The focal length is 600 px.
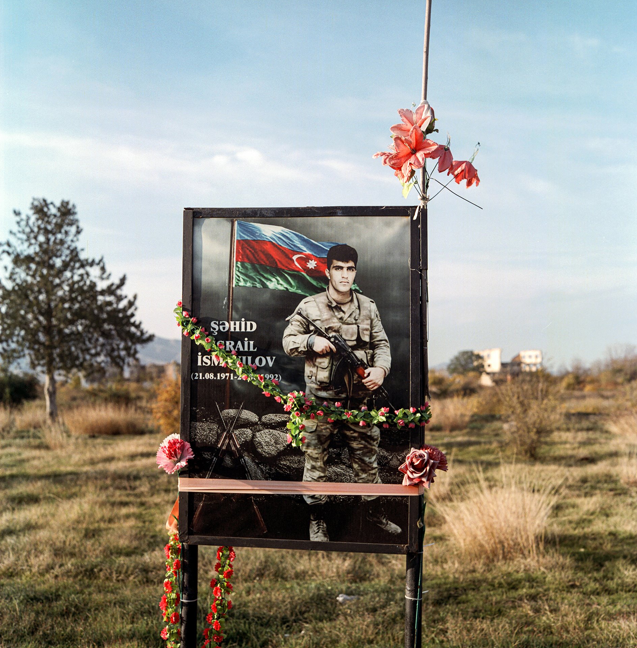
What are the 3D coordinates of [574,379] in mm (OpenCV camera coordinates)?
(14602, 3148, 34245)

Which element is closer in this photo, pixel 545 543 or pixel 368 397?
pixel 368 397

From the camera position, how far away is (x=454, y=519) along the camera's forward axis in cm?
634

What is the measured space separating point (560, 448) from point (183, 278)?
11.2m

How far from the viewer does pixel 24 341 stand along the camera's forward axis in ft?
69.5

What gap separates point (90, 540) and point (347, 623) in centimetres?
345

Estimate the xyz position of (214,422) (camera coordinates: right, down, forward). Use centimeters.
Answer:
(-54, 51, 310)

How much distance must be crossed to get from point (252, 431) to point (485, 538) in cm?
382

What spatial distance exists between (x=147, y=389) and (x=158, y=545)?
22229 mm

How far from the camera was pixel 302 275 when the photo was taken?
10.1 feet

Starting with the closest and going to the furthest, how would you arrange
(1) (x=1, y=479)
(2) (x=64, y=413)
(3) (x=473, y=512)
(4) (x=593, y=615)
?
(4) (x=593, y=615)
(3) (x=473, y=512)
(1) (x=1, y=479)
(2) (x=64, y=413)

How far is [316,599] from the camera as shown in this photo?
4886 mm

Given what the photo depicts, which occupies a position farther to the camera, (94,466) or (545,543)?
(94,466)

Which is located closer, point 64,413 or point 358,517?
point 358,517

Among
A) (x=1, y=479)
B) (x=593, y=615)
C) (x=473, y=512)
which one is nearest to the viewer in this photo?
(x=593, y=615)

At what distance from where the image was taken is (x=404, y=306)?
9.90ft

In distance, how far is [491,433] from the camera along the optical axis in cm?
1468

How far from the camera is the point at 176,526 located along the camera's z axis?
3273 millimetres

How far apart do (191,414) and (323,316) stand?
86 centimetres

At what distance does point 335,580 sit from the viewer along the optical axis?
5.39 metres

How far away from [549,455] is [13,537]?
31.2 feet

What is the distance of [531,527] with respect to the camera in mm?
5956

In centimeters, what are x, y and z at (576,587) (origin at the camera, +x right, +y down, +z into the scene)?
(227, 232, 528)
